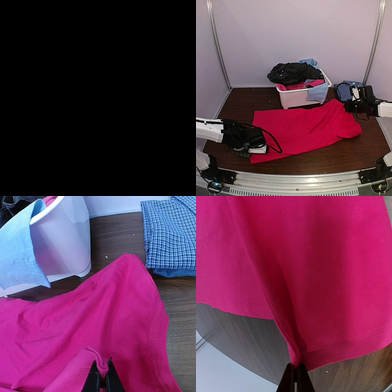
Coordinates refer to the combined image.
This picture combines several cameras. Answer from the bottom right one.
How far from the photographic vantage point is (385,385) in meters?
0.14

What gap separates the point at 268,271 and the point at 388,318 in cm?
10.8

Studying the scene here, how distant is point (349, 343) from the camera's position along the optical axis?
114mm

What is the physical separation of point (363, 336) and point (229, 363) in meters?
0.54

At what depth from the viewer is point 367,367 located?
0.453 ft

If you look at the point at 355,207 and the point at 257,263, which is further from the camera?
the point at 257,263

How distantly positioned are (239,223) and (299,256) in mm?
63

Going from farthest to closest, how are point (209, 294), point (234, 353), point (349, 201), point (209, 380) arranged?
1. point (209, 380)
2. point (234, 353)
3. point (209, 294)
4. point (349, 201)

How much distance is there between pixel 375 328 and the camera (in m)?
0.10

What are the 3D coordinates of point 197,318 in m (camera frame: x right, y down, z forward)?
(-0.332, 0.082, 0.386)

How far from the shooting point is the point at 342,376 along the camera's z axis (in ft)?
0.56

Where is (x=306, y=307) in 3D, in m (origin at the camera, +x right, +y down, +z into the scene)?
(0.010, 0.011, 0.116)

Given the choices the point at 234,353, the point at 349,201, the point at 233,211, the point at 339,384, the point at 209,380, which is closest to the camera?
the point at 349,201

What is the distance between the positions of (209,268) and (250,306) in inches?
3.44

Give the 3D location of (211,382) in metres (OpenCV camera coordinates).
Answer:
(-0.323, 0.342, 0.392)

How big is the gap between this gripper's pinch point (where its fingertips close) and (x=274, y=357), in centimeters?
15.4

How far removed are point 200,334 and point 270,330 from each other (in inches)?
21.30

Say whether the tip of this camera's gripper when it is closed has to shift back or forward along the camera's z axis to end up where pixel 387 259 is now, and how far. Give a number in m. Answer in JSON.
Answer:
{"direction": "back", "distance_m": 0.021}

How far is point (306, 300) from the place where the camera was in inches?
4.45

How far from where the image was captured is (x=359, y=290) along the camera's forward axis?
89mm

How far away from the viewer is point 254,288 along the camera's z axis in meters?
0.15

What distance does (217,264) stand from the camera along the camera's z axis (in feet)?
0.52

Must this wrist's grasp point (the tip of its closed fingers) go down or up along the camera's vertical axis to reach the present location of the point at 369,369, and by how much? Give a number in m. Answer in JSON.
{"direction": "down", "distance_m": 0.039}

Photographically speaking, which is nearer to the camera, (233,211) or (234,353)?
(233,211)

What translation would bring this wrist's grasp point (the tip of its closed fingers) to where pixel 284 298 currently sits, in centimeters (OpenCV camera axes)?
(-1.0, -5.2, 3.2)

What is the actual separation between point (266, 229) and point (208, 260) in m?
0.12
